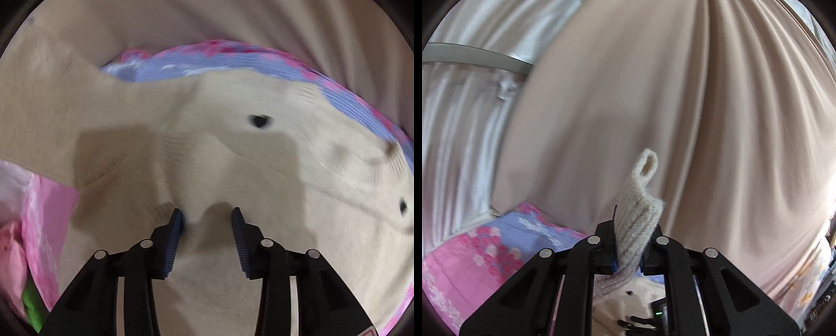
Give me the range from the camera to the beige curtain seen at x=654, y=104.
~0.354 m
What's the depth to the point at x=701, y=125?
~0.362 m
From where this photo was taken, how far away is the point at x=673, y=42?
~0.310 m
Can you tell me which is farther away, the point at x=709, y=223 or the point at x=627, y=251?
the point at x=709, y=223
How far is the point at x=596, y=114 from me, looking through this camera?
~0.362 m
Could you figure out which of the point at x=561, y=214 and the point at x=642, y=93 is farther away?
the point at x=561, y=214
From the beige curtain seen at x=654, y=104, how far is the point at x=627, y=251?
~0.348 m
